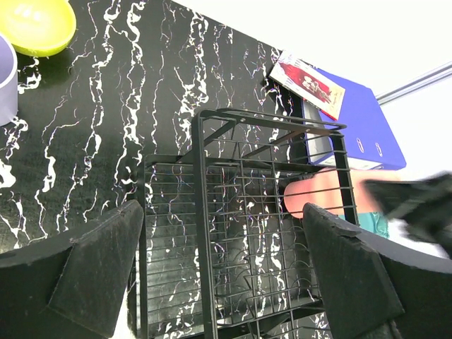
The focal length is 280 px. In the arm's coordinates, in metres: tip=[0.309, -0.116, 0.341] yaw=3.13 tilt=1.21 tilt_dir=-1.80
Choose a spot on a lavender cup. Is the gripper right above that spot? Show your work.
Lavender cup: pixel (6, 81)
Spot straight below the gripper: (116, 234)
Gap right in the image ~ -0.149 m
Gap up in the image ~ 0.144 m
Image right, in the arm's axes = (cos(yaw), sin(yaw)) = (cos(3.13), sin(3.13)) = (-1.000, 0.012)
Image up, in the arm's axes = (-sin(yaw), cos(yaw)) = (-0.012, -1.000)
Move = gap right * image right + gap up * image up = -0.149 * (-1.000, 0.012) + 0.144 * (-0.012, -1.000) = (0.147, -0.146) m
Goal = tip + move = (0.309, -0.116) + (0.147, -0.146) = (0.456, -0.262) m
Distance to move = sqrt(0.147**2 + (-0.146)**2) = 0.207 m
Lined up (within 0.02 m)? 0.207 >= 0.02, so no
